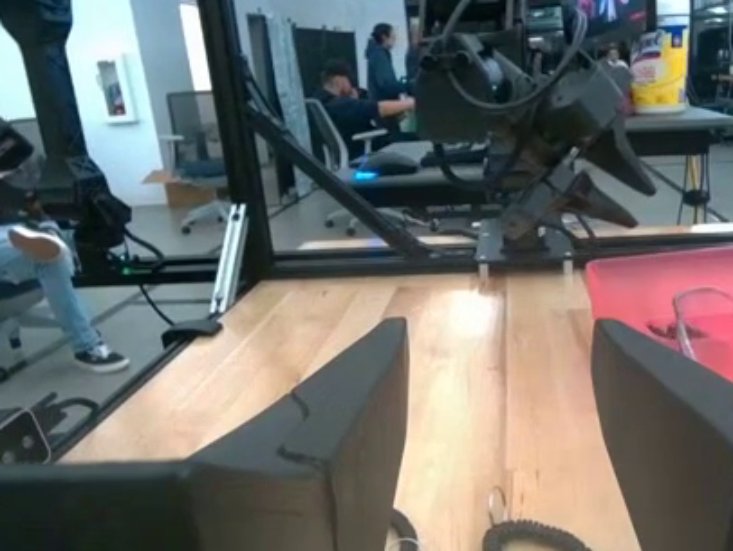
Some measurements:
(1) I'd like the distance from the camera to the black spring keychain near column 510, row 530.
(A) 1327 millimeters (B) 664 millimeters (C) 332 millimeters
Solution: (C)
(2) Horizontal and vertical move so the jaws point at the black spring keychain near column 510, row 530?
(A) right 23 millimeters, then up 214 millimeters (B) left 23 millimeters, then up 214 millimeters (C) right 23 millimeters, then down 214 millimeters (D) left 23 millimeters, then down 214 millimeters
Solution: (C)
